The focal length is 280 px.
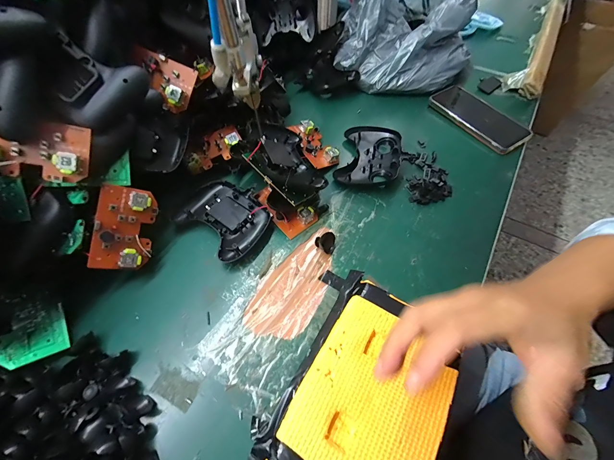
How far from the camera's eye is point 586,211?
4.456 ft

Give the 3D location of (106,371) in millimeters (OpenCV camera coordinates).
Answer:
(-197, 140, 272)

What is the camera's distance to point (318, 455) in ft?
0.75

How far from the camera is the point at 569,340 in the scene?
0.16 meters

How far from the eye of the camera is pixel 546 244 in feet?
4.19

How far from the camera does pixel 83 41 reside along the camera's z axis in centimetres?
28.5

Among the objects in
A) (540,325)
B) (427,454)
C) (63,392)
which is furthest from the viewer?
(63,392)

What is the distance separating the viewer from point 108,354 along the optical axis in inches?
11.33

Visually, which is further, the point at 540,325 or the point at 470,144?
the point at 470,144

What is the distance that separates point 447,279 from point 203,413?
0.960ft

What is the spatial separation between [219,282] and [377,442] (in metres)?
0.22

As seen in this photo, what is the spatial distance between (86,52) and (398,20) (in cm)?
52.2

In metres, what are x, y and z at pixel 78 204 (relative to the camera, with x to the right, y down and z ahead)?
(-0.248, -0.027, 0.300)

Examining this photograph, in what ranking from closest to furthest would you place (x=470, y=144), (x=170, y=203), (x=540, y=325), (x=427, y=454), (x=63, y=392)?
(x=540, y=325), (x=427, y=454), (x=63, y=392), (x=470, y=144), (x=170, y=203)

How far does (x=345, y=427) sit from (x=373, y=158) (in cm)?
35.1

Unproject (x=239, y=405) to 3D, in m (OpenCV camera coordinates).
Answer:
(-0.063, 0.166, 0.262)

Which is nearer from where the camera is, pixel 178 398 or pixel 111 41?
pixel 178 398

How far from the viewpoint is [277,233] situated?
0.36 m

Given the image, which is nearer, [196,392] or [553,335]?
[553,335]

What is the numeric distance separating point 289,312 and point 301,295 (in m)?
0.02

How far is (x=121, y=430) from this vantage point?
0.24m

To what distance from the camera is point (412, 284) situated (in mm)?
324

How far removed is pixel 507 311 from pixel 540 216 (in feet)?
5.12
